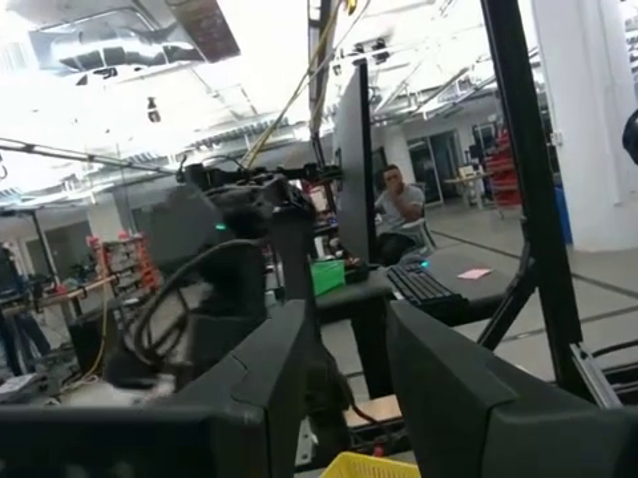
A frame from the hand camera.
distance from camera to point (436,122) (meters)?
About 4.947 m.

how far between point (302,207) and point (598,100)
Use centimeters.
My estimate is 364.0 cm.

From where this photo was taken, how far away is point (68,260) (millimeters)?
It's 4474 mm away.

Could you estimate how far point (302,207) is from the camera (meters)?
Depth: 0.658 m.

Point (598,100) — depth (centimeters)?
Approximately 337.3 cm.

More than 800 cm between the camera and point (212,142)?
nope

